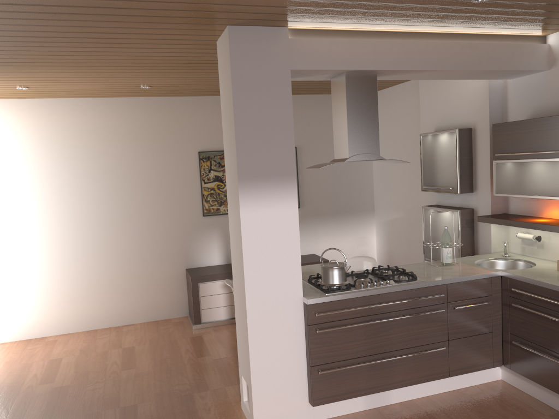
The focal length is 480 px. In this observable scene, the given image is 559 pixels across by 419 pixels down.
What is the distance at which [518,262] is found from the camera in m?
4.07

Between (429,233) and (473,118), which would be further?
(429,233)

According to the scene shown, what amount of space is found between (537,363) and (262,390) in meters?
1.96

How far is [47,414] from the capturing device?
374 cm

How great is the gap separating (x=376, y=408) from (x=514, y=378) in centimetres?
113

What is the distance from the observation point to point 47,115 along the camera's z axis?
5416 millimetres

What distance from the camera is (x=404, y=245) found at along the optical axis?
606 centimetres

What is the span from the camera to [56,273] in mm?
5559

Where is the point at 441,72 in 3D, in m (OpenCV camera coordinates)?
(1.22, -1.03, 3.64)

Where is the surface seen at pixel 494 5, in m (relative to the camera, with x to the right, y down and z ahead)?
(1.30, -1.24, 2.93)

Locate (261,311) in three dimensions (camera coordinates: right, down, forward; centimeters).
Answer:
(-12, 68, 323)

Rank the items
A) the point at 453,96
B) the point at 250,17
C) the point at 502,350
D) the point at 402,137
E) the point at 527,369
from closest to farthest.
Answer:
the point at 250,17
the point at 527,369
the point at 502,350
the point at 453,96
the point at 402,137

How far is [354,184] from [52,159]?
12.3 ft

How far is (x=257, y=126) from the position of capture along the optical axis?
313 cm

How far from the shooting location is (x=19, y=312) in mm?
5472

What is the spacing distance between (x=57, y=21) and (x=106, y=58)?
3.11 feet

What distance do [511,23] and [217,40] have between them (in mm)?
2045

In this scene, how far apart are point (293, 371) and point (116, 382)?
1.83m

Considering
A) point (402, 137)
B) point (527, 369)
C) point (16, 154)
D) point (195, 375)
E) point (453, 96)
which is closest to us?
point (527, 369)

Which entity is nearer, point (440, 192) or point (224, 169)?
point (440, 192)

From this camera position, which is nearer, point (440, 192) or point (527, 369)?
point (527, 369)

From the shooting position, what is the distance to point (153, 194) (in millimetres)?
5818

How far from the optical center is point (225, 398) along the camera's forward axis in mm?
3829
